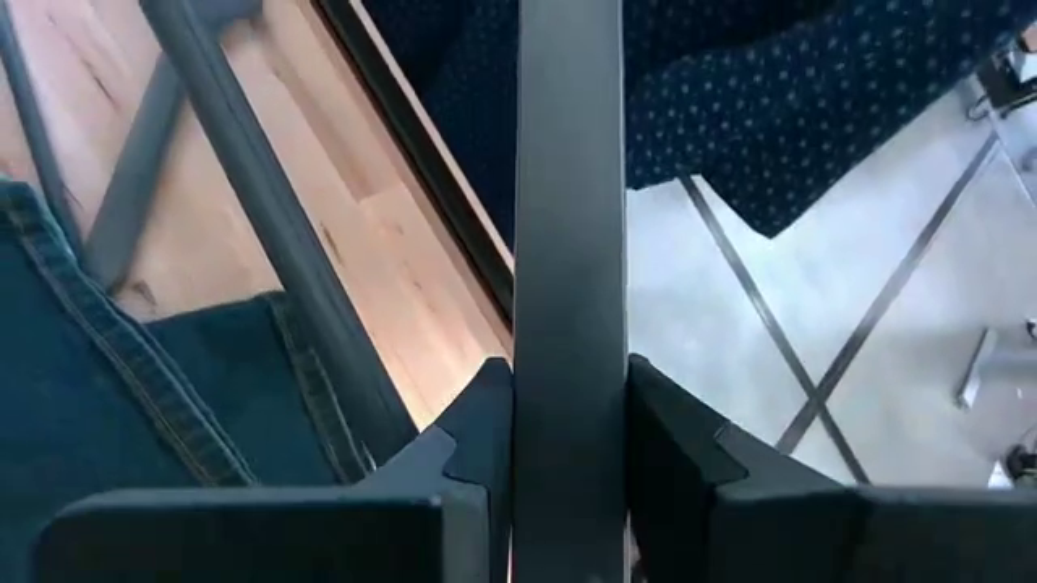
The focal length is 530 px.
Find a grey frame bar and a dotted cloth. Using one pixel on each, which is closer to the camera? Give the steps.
Grey frame bar: pixel (571, 212), depth ≈ 9.6 cm
Dotted cloth: pixel (775, 86), depth ≈ 33.8 cm
Comparison: 9.6 < 33.8
Closer to the camera: grey frame bar
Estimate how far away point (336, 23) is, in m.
0.413
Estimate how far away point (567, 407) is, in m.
0.090
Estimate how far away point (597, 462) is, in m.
0.089
